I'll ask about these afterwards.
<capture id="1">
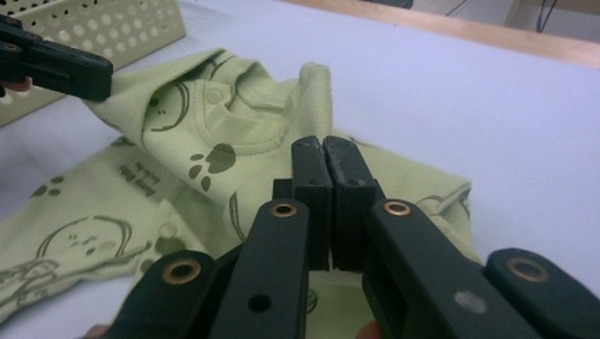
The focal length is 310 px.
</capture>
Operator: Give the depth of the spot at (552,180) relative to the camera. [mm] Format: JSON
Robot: {"estimate_mm": 199}
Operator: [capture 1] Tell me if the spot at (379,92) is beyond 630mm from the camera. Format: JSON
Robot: {"estimate": false}
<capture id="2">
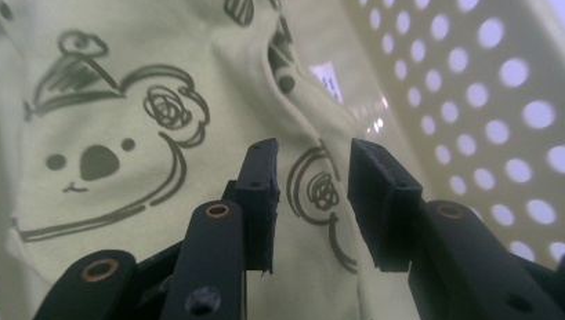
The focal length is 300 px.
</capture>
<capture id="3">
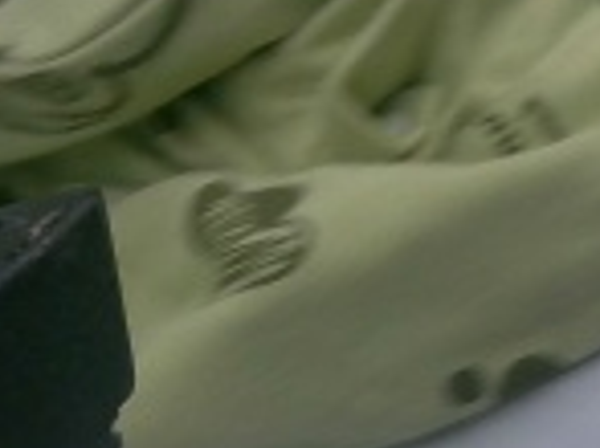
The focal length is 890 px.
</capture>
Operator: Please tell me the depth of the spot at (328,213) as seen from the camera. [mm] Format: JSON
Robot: {"estimate_mm": 150}
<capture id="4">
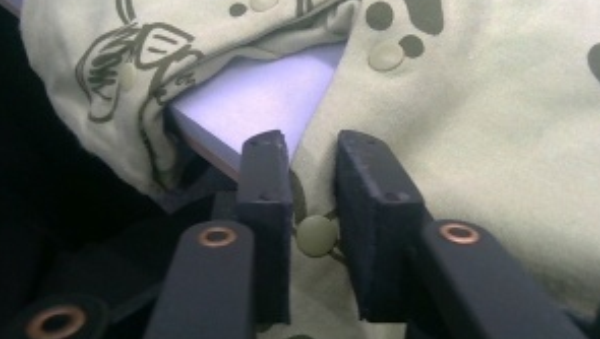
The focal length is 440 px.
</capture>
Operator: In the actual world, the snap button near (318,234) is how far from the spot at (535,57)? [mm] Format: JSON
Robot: {"estimate_mm": 81}
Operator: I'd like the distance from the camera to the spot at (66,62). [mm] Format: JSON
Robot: {"estimate_mm": 153}
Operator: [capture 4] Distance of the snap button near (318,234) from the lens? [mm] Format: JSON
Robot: {"estimate_mm": 103}
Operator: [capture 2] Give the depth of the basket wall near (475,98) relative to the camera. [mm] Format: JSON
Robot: {"estimate_mm": 112}
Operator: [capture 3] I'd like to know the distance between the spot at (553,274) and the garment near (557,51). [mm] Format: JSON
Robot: {"estimate_mm": 67}
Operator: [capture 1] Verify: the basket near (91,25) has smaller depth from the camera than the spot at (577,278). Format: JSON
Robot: {"estimate": false}
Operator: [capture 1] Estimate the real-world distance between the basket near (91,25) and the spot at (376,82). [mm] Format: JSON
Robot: {"estimate_mm": 298}
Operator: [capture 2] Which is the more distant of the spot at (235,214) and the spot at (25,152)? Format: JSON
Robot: {"estimate": "spot at (25,152)"}
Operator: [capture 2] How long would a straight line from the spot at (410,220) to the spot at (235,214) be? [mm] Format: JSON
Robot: {"estimate_mm": 44}
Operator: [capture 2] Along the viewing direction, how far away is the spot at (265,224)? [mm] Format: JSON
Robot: {"estimate_mm": 78}
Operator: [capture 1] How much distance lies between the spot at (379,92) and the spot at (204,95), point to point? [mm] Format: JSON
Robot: {"estimate_mm": 170}
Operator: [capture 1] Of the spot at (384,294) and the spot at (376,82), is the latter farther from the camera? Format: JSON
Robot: {"estimate": true}
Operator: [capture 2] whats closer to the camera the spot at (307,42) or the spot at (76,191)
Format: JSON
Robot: {"estimate": "spot at (76,191)"}
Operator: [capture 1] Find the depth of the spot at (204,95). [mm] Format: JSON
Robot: {"estimate_mm": 175}
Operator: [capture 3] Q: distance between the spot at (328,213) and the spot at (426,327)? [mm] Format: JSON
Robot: {"estimate_mm": 25}
